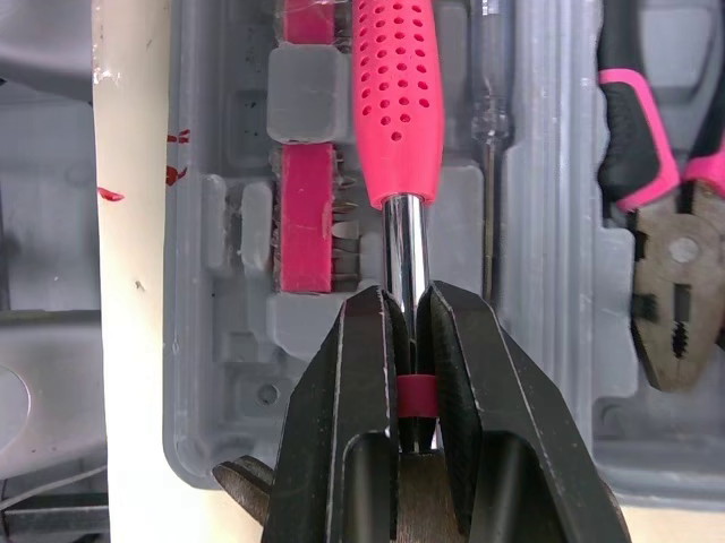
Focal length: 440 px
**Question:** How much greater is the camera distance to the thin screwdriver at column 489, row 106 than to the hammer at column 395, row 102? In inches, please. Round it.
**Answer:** About 1 in.

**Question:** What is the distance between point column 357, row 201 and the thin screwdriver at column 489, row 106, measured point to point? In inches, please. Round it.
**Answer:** About 2 in.

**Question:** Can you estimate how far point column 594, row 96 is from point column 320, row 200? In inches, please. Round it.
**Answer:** About 3 in.

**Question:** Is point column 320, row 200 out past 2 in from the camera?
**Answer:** Yes.

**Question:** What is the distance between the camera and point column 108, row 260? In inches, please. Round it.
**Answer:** About 6 in.

